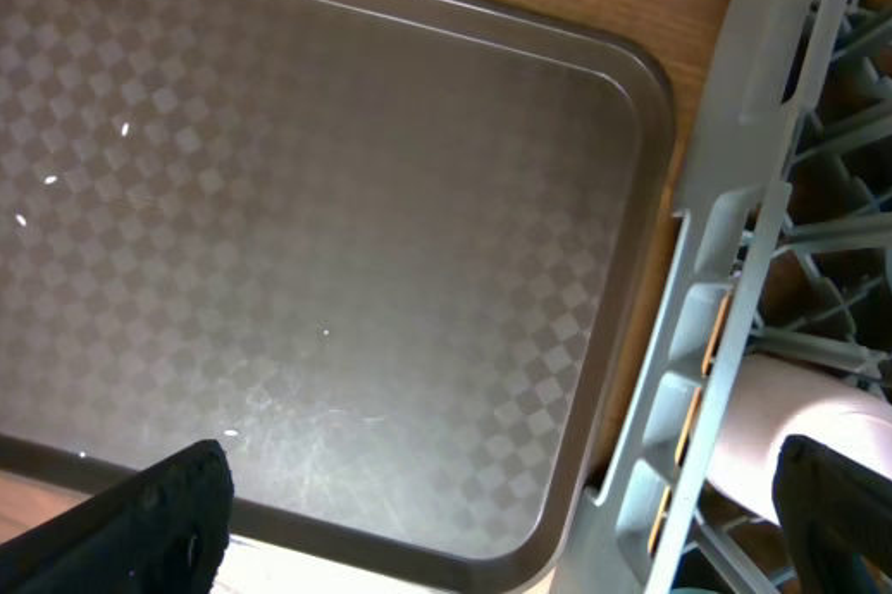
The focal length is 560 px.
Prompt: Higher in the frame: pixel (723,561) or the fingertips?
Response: The fingertips.

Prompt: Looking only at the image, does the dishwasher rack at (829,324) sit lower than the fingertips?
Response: No.

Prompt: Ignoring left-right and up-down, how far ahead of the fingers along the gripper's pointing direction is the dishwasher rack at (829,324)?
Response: About 179mm.

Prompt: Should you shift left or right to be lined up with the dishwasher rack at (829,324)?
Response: Right.

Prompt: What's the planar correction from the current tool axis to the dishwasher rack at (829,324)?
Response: Right 173mm; down 67mm.

